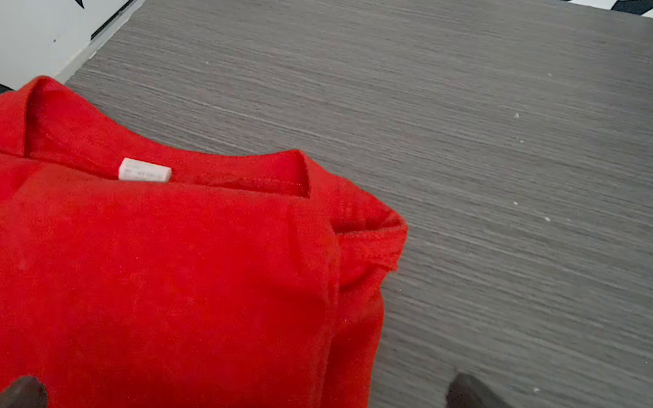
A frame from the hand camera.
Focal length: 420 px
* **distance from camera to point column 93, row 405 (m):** 0.12
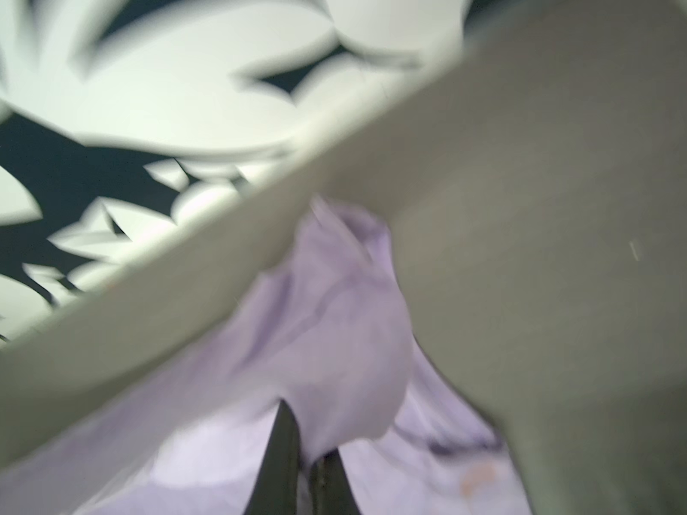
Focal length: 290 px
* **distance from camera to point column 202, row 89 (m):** 0.24
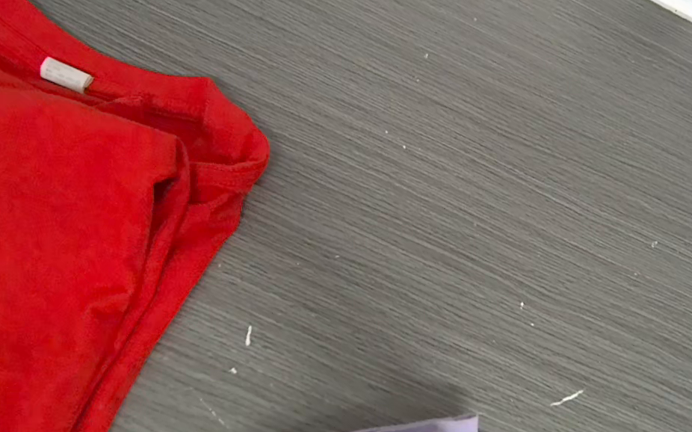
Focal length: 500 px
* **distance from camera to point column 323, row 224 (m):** 0.30
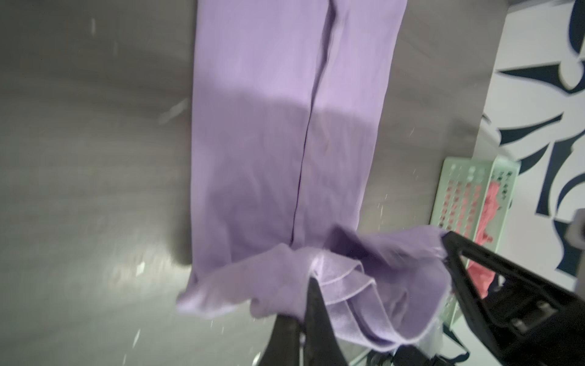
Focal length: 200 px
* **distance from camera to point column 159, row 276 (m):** 0.17
